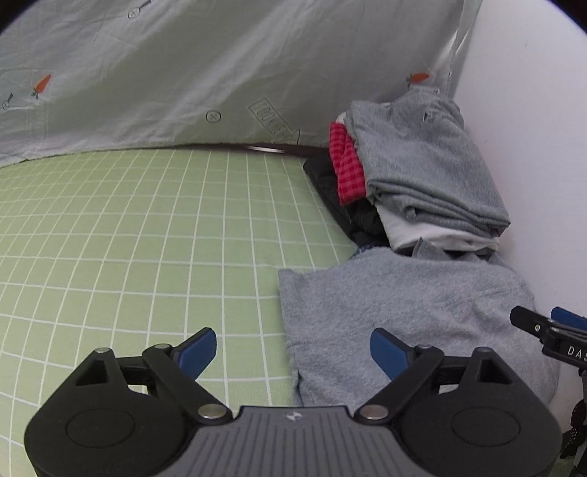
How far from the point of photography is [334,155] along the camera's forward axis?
0.41 m

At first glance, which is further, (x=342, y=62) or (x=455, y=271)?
(x=342, y=62)

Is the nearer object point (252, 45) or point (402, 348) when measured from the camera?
point (402, 348)

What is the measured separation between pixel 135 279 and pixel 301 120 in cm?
42.4

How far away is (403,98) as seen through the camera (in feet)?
1.20

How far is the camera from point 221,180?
447 millimetres

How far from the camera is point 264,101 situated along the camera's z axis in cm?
44.6

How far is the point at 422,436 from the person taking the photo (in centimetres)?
4.8

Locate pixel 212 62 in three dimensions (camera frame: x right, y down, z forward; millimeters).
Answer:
(-150, -380, 387)

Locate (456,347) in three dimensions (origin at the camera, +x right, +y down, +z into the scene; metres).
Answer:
(0.155, 0.075, 0.219)

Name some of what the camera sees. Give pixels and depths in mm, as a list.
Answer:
- red checked cloth (347,169): 369 mm
- big green sheet (147,239): 320 mm
- pale cloth (183,73): 395 mm
- gray sweatshirt (404,312): 235 mm

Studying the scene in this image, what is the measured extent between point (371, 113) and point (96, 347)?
0.49m

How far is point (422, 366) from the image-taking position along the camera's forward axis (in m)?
0.08

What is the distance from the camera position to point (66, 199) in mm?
331

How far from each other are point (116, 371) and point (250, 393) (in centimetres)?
17.7

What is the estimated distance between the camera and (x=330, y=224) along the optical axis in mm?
428

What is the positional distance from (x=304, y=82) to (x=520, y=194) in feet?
1.38

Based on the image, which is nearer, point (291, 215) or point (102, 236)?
point (102, 236)
